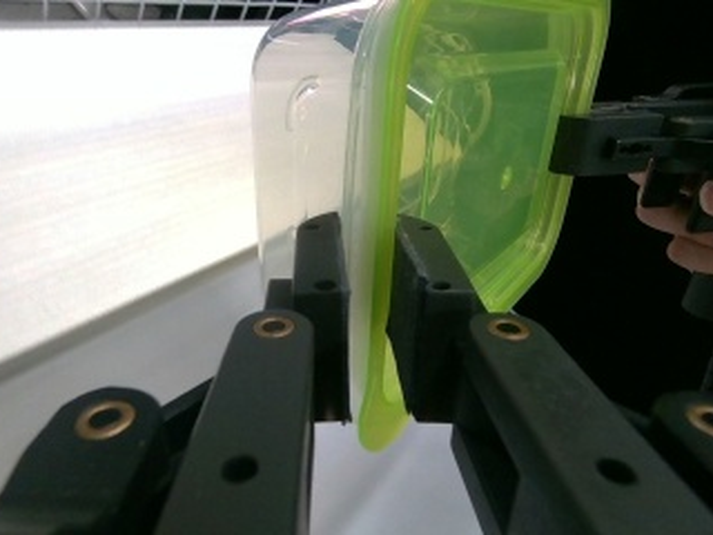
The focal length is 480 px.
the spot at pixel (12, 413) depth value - 27.8 cm.
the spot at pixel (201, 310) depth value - 38.5 cm.
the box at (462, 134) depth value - 18.7 cm.
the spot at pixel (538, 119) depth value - 20.9 cm.
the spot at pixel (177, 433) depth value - 6.5 cm.
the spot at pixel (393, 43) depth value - 9.4 cm.
